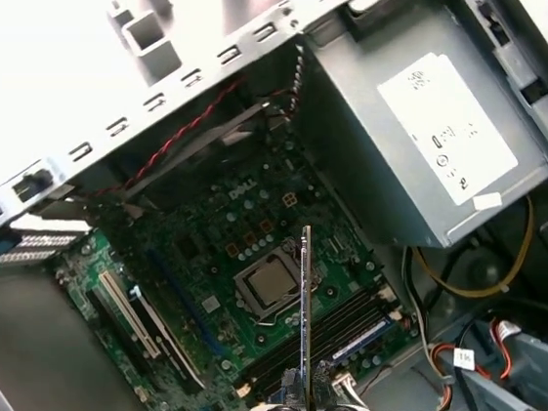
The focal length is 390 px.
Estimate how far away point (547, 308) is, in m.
0.31
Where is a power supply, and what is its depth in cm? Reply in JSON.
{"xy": [430, 122], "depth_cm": 21.2}
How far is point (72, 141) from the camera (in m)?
0.19
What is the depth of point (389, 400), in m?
0.37
